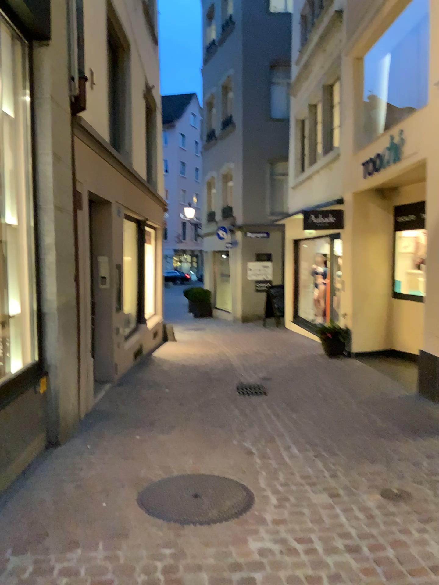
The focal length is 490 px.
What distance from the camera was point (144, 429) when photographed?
455 cm

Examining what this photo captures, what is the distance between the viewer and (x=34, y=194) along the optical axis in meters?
3.87

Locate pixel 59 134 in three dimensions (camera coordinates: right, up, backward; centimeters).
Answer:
(-126, 120, -385)

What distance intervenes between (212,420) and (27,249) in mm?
2389

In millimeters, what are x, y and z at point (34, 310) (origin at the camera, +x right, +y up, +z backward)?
(-1476, -198, -3891)

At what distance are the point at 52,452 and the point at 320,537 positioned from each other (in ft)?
7.36

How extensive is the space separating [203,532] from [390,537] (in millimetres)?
988

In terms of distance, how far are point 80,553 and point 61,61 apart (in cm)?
340

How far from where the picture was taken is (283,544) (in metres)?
2.51

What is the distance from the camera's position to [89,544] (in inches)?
98.3

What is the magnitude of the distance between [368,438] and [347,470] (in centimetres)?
80

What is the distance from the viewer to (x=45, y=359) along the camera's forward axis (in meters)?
3.83

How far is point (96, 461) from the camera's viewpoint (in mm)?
3697

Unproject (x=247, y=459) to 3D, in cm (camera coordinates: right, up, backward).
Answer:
(22, -135, -378)

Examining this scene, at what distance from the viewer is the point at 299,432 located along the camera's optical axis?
4426mm

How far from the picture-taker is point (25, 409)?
11.2 feet

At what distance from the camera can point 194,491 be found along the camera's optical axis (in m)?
3.09
